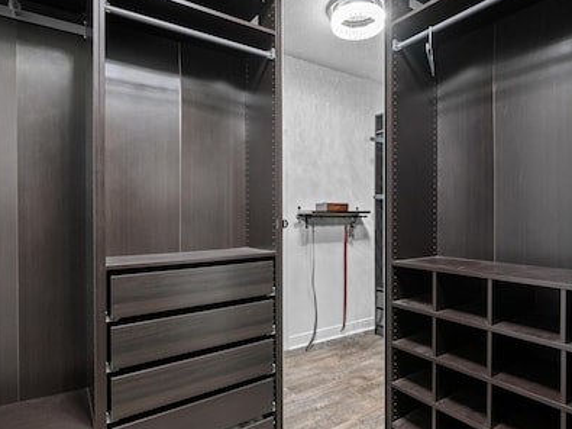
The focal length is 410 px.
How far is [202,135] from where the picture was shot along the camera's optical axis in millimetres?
2216

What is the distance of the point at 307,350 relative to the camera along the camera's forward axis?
2.49 metres

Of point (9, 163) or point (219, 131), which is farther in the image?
point (219, 131)

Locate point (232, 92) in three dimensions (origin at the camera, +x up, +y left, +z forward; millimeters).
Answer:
(663, 278, 2294)

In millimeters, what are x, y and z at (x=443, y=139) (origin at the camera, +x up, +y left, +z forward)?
(383, -816, 2054)

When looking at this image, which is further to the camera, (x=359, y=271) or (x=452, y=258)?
(x=359, y=271)

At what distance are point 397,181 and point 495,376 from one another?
0.94 metres

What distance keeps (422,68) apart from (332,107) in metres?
0.52

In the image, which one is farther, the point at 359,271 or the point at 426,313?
the point at 359,271

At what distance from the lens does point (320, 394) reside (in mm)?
2580

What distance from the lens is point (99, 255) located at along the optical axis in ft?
5.52

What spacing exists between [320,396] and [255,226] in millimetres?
1183

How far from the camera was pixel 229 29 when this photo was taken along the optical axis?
6.89 feet

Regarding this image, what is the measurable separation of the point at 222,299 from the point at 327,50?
1.41m

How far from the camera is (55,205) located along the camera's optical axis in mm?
1983

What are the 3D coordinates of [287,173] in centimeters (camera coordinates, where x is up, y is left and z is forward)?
(22, -2, 226)

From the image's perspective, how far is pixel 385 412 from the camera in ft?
6.60

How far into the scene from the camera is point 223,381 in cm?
194

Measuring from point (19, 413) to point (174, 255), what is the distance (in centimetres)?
86

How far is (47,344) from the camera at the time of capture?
1.97 meters

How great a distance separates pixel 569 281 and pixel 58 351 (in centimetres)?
212
